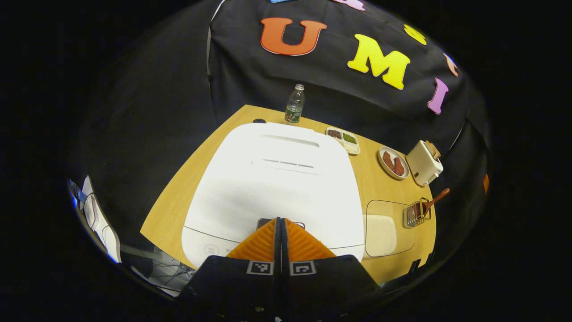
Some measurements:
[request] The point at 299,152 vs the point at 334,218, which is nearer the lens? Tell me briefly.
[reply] the point at 334,218
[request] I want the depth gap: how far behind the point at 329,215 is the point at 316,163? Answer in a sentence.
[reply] The point at 316,163 is farther by 6.1 cm.
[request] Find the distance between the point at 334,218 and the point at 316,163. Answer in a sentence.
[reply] I'd say 9.9 cm.
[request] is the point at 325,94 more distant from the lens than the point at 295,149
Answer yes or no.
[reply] Yes
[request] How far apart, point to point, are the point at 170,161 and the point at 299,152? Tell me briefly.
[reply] ~75.7 cm
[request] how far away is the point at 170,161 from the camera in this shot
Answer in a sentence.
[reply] It's 60.6 cm away.
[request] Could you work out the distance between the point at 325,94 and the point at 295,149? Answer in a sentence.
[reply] They're about 53.3 cm apart.
